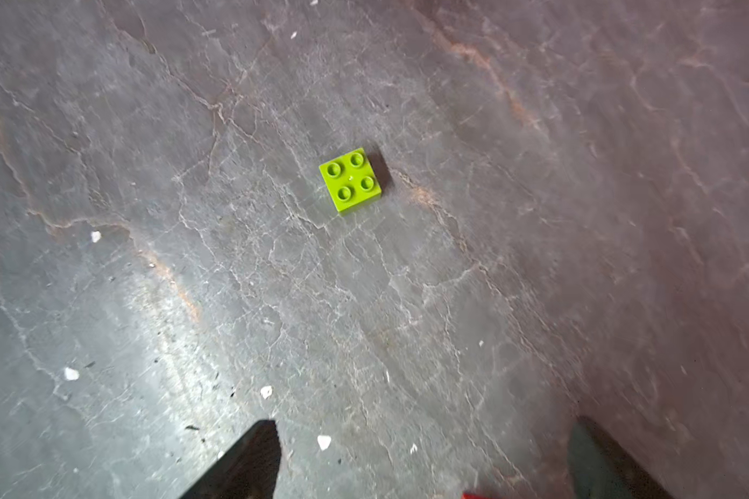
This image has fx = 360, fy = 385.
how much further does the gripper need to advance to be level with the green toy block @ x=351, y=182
About 0.169 m
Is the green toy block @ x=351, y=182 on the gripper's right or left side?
Left
